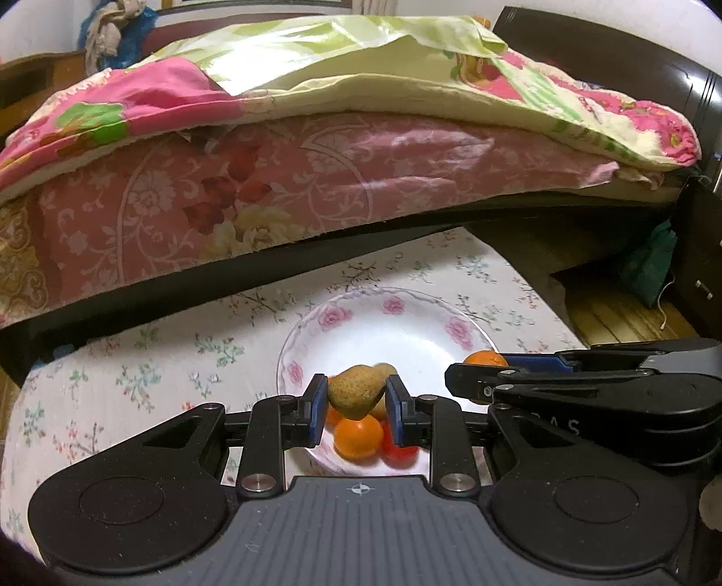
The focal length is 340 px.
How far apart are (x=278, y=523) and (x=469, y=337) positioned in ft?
0.89

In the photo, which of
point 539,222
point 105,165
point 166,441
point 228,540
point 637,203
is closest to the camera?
point 228,540

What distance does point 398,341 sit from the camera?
0.31 meters

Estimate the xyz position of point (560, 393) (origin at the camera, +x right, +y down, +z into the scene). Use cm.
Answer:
(7.0, 3.1, 10.0)

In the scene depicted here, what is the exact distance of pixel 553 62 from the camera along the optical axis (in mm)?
1136

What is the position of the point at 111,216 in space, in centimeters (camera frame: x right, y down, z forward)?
(-21.9, -7.8, 23.1)

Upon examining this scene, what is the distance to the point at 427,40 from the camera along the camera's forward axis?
35.6 centimetres

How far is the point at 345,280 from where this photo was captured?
0.36 metres

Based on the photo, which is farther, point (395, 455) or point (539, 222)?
point (539, 222)

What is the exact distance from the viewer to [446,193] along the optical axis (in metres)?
0.36

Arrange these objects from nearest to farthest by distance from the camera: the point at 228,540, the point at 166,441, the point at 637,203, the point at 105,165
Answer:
1. the point at 228,540
2. the point at 166,441
3. the point at 105,165
4. the point at 637,203

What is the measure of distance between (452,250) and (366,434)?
0.872ft

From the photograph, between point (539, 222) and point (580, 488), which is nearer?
point (580, 488)

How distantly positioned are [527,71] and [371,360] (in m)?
0.84

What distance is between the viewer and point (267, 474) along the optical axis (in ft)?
0.21

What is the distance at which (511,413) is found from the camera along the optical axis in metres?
0.09

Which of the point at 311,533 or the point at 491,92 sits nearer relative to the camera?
the point at 311,533

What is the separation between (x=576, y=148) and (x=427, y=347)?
444 mm

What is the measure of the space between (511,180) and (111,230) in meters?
0.46

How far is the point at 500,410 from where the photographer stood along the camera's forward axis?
0.10 m

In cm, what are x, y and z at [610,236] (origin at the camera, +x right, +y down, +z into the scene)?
(64.0, -17.5, 67.6)

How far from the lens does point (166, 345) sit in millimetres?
279

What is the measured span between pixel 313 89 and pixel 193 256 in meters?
0.18
